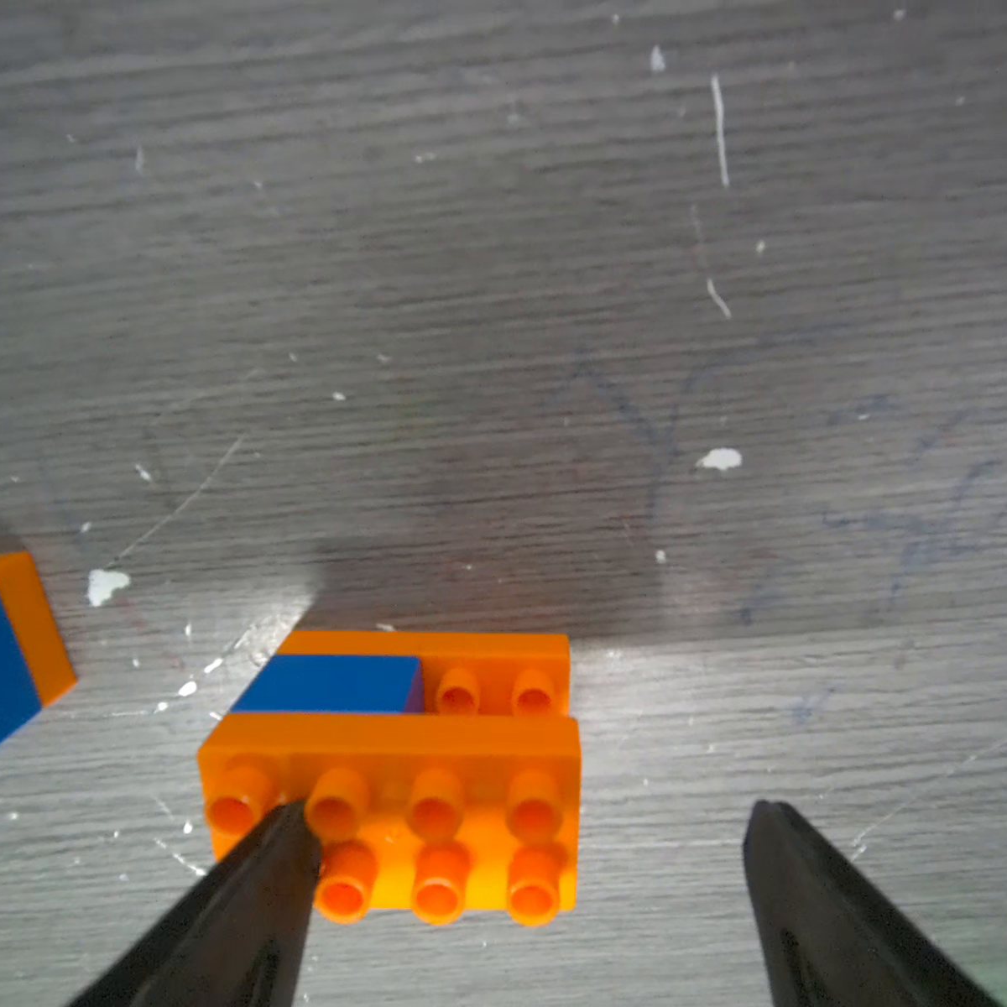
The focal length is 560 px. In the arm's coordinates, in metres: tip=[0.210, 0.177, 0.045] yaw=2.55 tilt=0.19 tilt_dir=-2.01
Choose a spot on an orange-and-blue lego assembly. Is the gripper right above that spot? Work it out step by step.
Orange-and-blue lego assembly: pixel (435, 785)
Where the gripper would land: (554, 828)
Error right in the picture ~ -0.018 m
Error up in the picture ~ 0.014 m
Picture right, in the arm's axes = (cos(yaw), sin(yaw)) = (cos(2.55), sin(2.55)) = (-0.830, 0.558)
Picture up, in the arm's axes = (-sin(yaw), cos(yaw)) = (-0.558, -0.830)
Move = error right * picture right + error up * picture up = -0.018 * (-0.830, 0.558) + 0.014 * (-0.558, -0.830) = (0.007, -0.022) m
New position = tip + move = (0.210, 0.177) + (0.007, -0.022) = (0.217, 0.155) m
Length of the move = sqrt(0.007**2 + (-0.022)**2) = 0.023 m
Lined up (within 0.02 m)? 0.023 >= 0.02, so no
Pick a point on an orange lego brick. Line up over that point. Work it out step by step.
Orange lego brick: pixel (485, 673)
Where the gripper would land: (554, 828)
Error right in the picture ~ -0.014 m
Error up in the picture ~ 0.015 m
Picture right, in the arm's axes = (cos(yaw), sin(yaw)) = (cos(2.55), sin(2.55)) = (-0.830, 0.558)
Picture up, in the arm's axes = (-sin(yaw), cos(yaw)) = (-0.558, -0.830)
Move = error right * picture right + error up * picture up = -0.014 * (-0.830, 0.558) + 0.015 * (-0.558, -0.830) = (0.003, -0.020) m
New position = tip + move = (0.210, 0.177) + (0.003, -0.020) = (0.213, 0.157) m
Length of the move = sqrt(0.003**2 + (-0.020)**2) = 0.02022 m
Already lined up (within 0.02 m)? 0.02022 >= 0.02, so no
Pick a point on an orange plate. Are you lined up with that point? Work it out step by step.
Orange plate: pixel (267, 757)
Where the gripper would land: (554, 828)
Error right in the picture ~ -0.044 m
Error up in the picture ~ 0.016 m
Picture right, in the arm's axes = (cos(yaw), sin(yaw)) = (cos(2.55), sin(2.55)) = (-0.830, 0.558)
Picture up, in the arm's axes = (-sin(yaw), cos(yaw)) = (-0.558, -0.830)
Move = error right * picture right + error up * picture up = -0.044 * (-0.830, 0.558) + 0.016 * (-0.558, -0.830) = (0.028, -0.038) m
New position = tip + move = (0.210, 0.177) + (0.028, -0.038) = (0.238, 0.139) m
Length of the move = sqrt(0.028**2 + (-0.038)**2) = 0.047 m
Lined up (within 0.02 m)? 0.047 >= 0.02, so no
